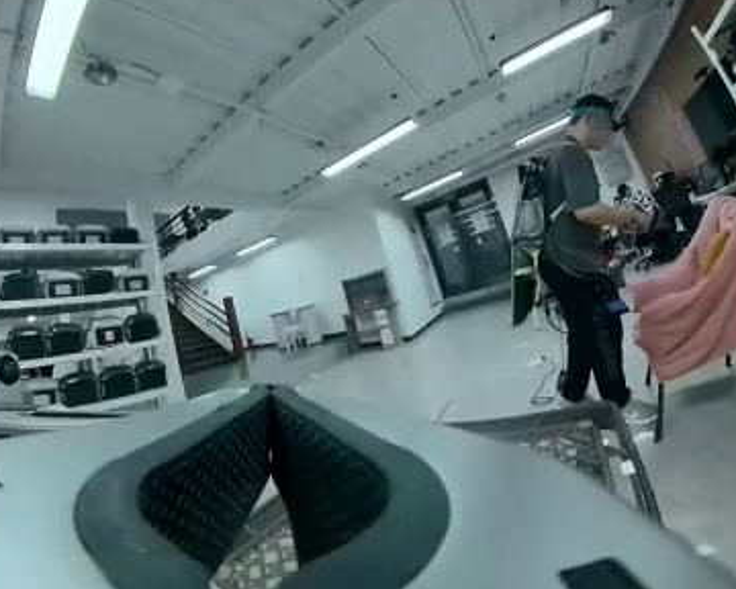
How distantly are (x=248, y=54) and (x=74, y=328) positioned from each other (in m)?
2.542

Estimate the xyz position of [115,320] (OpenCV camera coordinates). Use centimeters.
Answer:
(-198.9, 30.0, 196.7)

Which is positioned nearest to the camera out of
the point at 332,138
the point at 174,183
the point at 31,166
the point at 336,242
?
the point at 31,166

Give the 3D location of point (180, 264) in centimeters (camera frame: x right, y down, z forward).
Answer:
(-317.1, -42.4, 461.7)

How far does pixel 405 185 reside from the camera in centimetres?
550.0

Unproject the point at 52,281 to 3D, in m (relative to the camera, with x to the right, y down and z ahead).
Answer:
(-2.274, 0.018, 1.513)

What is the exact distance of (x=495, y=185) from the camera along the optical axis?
5608mm

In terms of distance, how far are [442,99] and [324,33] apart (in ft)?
6.823

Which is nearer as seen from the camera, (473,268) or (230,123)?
(230,123)

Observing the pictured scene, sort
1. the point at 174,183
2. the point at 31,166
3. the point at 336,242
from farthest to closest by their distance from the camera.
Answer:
the point at 336,242 → the point at 174,183 → the point at 31,166

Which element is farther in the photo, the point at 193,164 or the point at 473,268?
the point at 473,268

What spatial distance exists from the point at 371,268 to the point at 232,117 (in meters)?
3.158

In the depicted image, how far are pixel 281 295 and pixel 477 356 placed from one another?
3.187 metres

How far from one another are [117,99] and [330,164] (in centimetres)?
234.9

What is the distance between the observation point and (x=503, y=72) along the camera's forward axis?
2503mm

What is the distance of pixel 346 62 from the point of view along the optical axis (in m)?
2.250

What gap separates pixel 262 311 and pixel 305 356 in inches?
44.42

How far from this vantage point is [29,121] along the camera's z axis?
3.914ft

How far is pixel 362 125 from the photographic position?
11.213 ft

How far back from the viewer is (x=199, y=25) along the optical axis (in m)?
1.316

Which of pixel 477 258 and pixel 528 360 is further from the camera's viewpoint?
pixel 477 258

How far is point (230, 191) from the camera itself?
12.148 feet

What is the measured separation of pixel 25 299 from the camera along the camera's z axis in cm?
131.5
